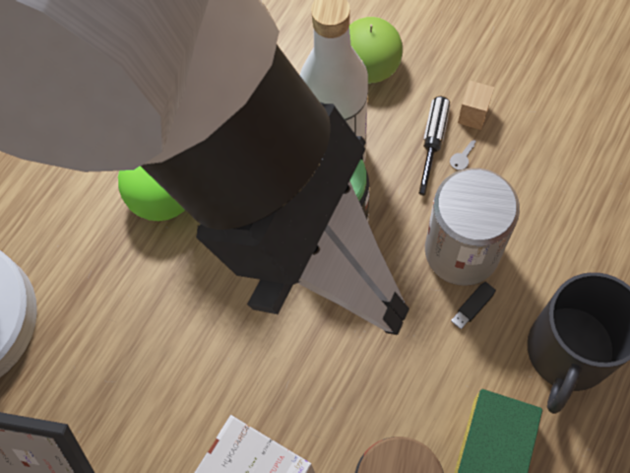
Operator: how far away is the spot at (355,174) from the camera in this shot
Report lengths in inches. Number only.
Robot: 28
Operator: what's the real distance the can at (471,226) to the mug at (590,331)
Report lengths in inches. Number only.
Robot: 7
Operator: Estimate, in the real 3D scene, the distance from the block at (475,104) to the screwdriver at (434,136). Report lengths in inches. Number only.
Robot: 2
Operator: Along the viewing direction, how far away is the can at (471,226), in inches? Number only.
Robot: 27
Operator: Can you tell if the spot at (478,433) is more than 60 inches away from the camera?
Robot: nope
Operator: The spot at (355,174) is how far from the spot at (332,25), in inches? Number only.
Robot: 6
